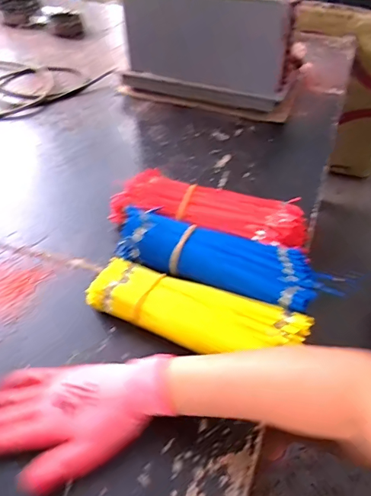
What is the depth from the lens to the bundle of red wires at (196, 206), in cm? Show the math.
Edge pixels: (111, 198), (307, 227)
Actual span parallel to the image plane ≈ 27.5 cm
Apparent span = √((307 − 111)² + (227 − 198)²) = 198 px
Focal length ≈ 440 px
Distance from the camera = focal length × actual span ÷ apparent span = 440 × 27.5 ÷ 198 = 61.1 cm
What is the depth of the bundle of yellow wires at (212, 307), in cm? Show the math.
Edge pixels: (93, 280), (299, 343)
Actual span parallel to the image plane ≈ 24.2 cm
Apparent span = √((299 − 93)² + (343 − 280)²) = 215 px
Distance from the camera = focal length × actual span ÷ apparent span = 440 × 24.2 ÷ 215 = 49.5 cm
